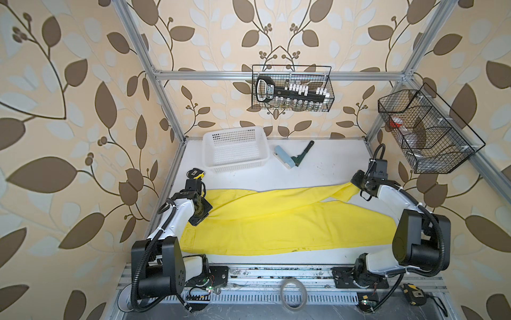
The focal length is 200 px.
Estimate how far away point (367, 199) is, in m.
0.765
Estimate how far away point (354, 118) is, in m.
1.145
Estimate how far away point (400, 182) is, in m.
0.987
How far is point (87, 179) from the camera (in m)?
0.619
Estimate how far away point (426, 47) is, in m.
0.821
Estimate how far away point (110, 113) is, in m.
0.724
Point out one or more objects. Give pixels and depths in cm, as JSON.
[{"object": "white plastic basket", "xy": [227, 149], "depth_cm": 118.0}, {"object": "green pipe wrench", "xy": [298, 159], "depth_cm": 111.2}, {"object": "black socket set rail", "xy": [266, 90], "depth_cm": 86.5}, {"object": "red item in wire basket", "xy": [398, 122], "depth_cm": 82.3}, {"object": "clear tape roll", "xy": [302, 304], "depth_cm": 66.7}, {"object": "black yellow device on rail", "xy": [415, 296], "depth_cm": 69.1}]
